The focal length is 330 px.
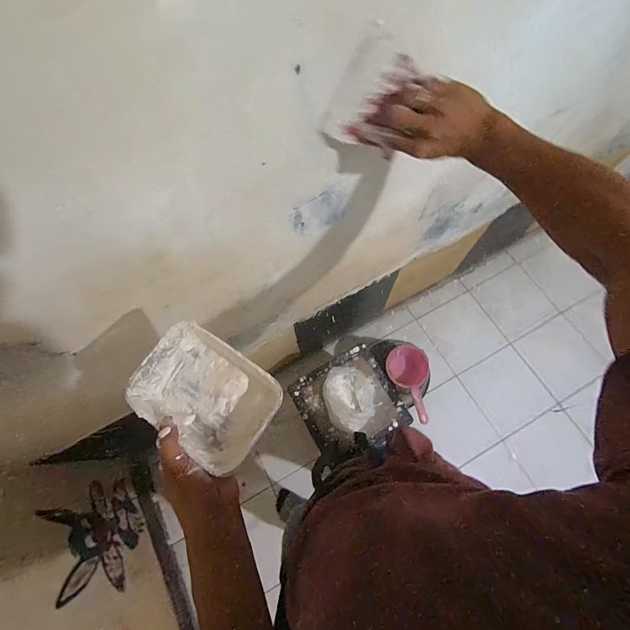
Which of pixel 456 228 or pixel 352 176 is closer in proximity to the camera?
pixel 352 176

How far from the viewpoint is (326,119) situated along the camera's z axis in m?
0.420

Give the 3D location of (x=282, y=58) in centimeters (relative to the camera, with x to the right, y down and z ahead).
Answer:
(-3.3, -26.3, 33.7)

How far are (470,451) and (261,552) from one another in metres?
0.879

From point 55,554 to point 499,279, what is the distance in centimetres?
177.2

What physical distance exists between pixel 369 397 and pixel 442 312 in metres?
0.714

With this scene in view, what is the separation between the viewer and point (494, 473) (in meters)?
1.245

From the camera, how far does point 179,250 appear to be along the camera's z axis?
1.670 ft

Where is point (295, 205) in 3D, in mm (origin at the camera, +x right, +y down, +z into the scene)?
(-33, -181, 542)

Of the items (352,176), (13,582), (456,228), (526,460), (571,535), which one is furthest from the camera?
(526,460)

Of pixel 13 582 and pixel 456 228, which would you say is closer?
pixel 13 582

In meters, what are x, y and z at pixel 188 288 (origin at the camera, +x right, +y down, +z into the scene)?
(-0.229, -0.048, 0.596)

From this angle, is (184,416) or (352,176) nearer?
(184,416)

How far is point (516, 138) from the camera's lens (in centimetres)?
37.7

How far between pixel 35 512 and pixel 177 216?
812 mm

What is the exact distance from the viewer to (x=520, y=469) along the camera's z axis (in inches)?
47.52

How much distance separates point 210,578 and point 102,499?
0.886 m

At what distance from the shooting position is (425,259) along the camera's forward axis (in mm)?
1482

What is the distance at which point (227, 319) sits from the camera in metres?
0.749

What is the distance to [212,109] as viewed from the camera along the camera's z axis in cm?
34.6

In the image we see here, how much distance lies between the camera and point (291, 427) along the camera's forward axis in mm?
1357

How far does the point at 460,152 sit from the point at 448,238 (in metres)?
0.660

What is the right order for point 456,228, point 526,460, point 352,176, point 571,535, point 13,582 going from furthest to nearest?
point 526,460, point 456,228, point 13,582, point 352,176, point 571,535
